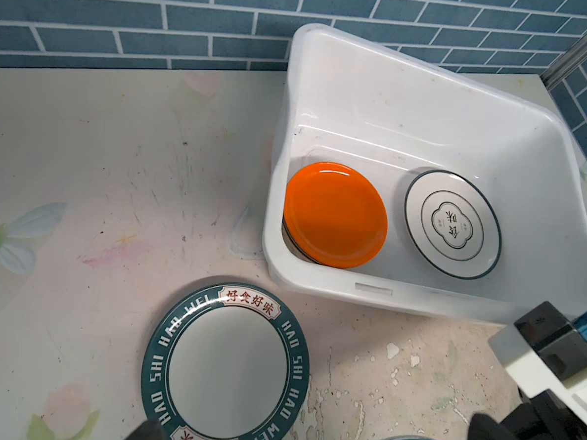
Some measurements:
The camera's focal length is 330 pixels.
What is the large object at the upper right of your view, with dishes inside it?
It is a white plastic bin.

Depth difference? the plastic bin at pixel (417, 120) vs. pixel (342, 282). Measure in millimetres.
222

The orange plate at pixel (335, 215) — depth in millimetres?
460

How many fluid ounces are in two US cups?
There are 16 US fluid ounces in two US cups.

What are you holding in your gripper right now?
Nothing

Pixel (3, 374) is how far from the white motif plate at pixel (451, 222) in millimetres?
601

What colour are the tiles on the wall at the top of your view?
Blue with white grout

